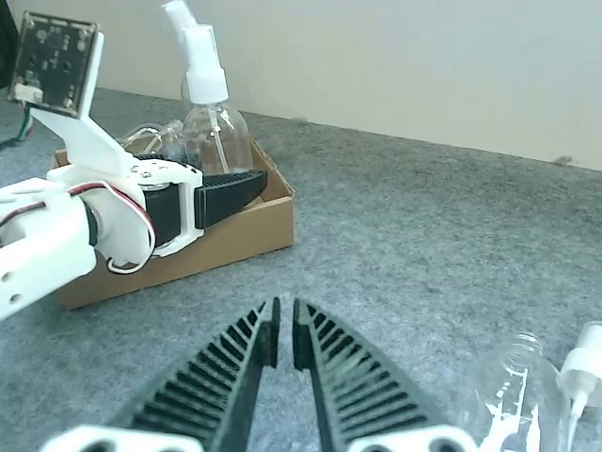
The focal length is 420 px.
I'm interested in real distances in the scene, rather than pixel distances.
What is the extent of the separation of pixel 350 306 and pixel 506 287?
100mm

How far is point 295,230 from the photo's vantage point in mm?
321

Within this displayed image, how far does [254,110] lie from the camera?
1.677 feet

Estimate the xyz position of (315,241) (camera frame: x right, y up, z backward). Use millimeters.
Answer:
(3, -11, -309)

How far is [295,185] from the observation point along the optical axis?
372 millimetres

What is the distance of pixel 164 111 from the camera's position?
0.519 meters

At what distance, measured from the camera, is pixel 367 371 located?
0.095 m

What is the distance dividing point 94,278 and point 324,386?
208mm

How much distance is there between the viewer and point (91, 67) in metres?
0.165

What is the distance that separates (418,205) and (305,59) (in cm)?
21.1

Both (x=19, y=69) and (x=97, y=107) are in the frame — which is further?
(x=97, y=107)

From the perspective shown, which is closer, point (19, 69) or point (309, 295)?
point (19, 69)

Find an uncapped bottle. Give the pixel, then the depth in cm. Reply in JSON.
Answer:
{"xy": [513, 386], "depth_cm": 21.4}

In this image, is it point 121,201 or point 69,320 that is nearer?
point 121,201

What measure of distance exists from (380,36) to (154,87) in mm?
315

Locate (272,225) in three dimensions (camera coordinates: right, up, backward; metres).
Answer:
(-0.026, 0.001, -0.286)

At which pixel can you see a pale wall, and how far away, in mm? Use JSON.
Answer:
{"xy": [423, 66], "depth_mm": 399}

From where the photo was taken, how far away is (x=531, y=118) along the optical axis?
384 mm

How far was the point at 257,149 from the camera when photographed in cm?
34.3
